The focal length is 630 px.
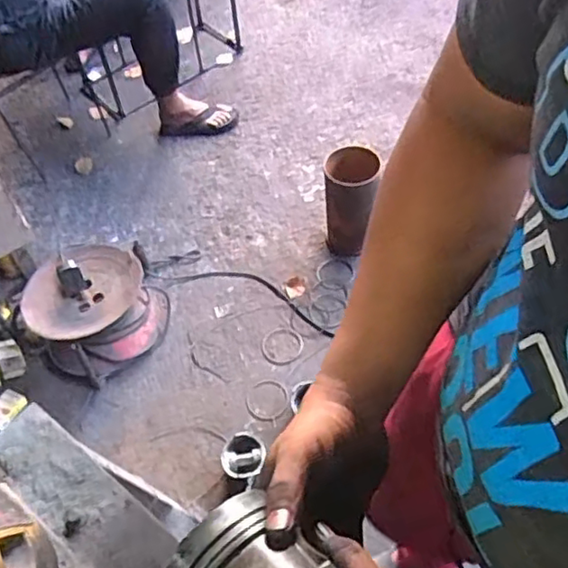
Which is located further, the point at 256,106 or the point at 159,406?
the point at 256,106

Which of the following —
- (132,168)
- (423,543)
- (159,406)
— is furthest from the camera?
(132,168)

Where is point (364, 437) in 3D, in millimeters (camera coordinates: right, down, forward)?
(58, 111, 452)

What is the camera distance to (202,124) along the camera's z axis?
204.9 centimetres

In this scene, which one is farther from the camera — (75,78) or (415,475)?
(75,78)

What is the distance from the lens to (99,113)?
216.0cm

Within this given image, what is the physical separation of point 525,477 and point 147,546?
1.166ft

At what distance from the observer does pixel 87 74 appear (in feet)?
7.478

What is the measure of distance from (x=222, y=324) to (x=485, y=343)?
4.300ft

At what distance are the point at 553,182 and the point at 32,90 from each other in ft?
7.529

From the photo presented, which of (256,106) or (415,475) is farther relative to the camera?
(256,106)

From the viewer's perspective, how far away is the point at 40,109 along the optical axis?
7.278 ft

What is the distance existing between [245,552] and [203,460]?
1.084 meters

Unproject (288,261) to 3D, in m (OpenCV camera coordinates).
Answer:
(0.011, -0.060, 1.716)

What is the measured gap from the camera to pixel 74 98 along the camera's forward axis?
221.8cm

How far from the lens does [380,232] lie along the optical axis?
1.472ft

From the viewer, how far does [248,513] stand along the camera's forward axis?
0.390 metres

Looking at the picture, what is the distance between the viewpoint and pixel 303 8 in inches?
95.08

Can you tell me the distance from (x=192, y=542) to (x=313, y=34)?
218.8cm

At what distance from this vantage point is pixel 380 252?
0.449 metres

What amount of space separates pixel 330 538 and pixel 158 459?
1119 mm

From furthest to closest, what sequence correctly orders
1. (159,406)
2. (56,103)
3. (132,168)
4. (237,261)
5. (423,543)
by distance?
(56,103) → (132,168) → (237,261) → (159,406) → (423,543)

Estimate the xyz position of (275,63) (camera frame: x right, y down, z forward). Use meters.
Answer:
(-0.031, -0.779, 2.234)
